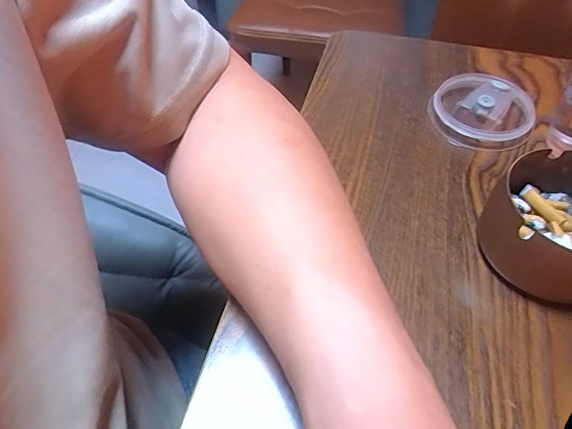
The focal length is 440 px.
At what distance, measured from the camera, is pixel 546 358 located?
0.233 m

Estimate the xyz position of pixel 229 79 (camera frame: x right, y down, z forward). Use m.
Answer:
(-0.034, -0.083, 0.270)

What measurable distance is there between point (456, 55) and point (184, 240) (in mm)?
363

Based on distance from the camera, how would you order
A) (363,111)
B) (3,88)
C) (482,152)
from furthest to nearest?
(363,111) > (482,152) > (3,88)

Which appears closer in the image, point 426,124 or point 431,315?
point 431,315

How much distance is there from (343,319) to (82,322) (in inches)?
5.56

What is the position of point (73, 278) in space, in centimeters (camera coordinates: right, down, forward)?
(-10.7, 3.2, 22.8)

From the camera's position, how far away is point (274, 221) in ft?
0.688

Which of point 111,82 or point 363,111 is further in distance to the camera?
point 363,111

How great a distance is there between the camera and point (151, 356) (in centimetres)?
42.6

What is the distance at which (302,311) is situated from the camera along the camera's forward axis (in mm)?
179

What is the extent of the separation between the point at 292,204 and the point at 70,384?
145mm

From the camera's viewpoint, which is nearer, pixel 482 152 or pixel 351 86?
pixel 482 152

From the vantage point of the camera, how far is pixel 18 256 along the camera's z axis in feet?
0.677

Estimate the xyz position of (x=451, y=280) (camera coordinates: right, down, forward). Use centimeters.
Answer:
(10.2, 4.1, 26.5)

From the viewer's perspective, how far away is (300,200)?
0.719 ft

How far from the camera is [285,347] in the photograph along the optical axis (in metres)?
0.183

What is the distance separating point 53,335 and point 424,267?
0.208 meters

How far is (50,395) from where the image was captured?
22.2 cm

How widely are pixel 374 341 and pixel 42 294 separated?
0.159 metres

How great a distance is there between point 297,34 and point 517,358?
40.06 inches

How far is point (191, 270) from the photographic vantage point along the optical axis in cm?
53.3

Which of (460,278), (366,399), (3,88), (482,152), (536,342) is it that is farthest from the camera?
(482,152)
